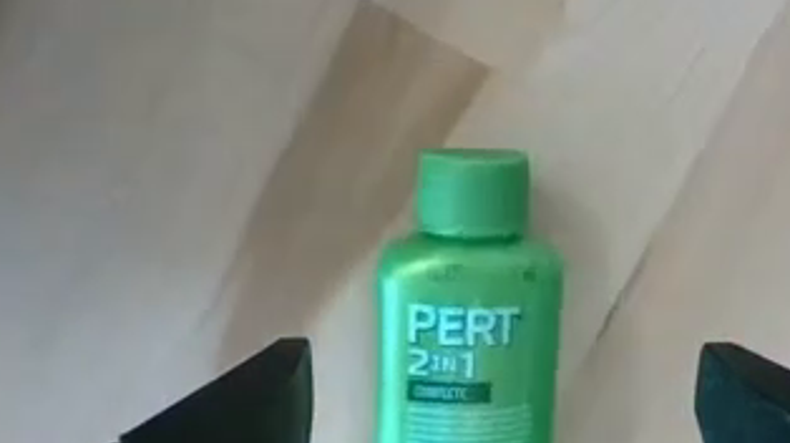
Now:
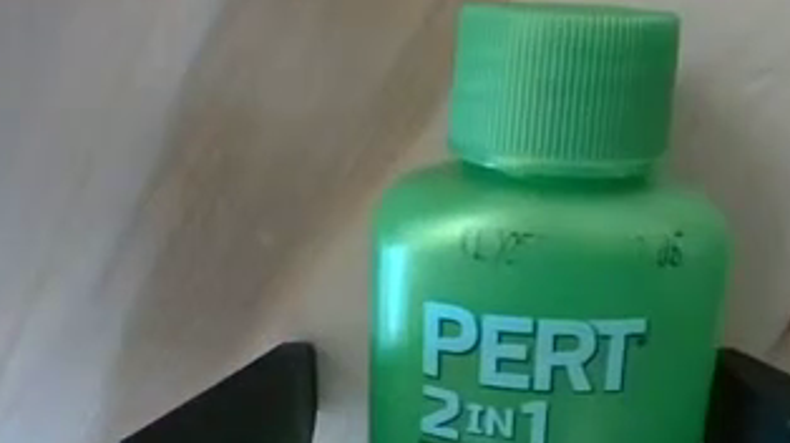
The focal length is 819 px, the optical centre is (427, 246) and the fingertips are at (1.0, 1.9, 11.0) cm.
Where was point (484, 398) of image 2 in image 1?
[441, 352]
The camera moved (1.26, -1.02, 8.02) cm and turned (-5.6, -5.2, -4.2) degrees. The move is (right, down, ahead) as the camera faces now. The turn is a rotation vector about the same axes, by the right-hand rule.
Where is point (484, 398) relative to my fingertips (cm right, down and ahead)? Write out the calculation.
Match in image 1: (441, 352)
Lens distortion: small
Corrected for the turn = (441, 352) rotated by (5.6, 5.2, 4.2) degrees = (510, 275)
Parallax in y = 275 − 398 = -123 px
Pixels from centre = 275 − 246 = 29 px
Depth = (focal length × move down − pixels from centre × move ahead) ÷ parallax = (819 × (-1.02) − 29 × 8.02) ÷ (-123) = (-835.38 − 232.58) ÷ (-123) = -1067.96 ÷ (-123) = 8.7 cm
Right of the camera = (x − centre x) × depth ÷ focal length = (484 − 427) × 8.7 ÷ 819 = 0.6 cm
Down from the camera = (y − centre y) × depth ÷ focal length = (398 − 246) × 8.7 ÷ 819 = 1.6 cm
Offset = (right, down, depth) − fingertips = (0.6, 1.6, 8.7) − (1.0, 1.9, 11.0) = (-0.4, -0.3, -2.3) cm
Is that point where the fingertips would close? maybe
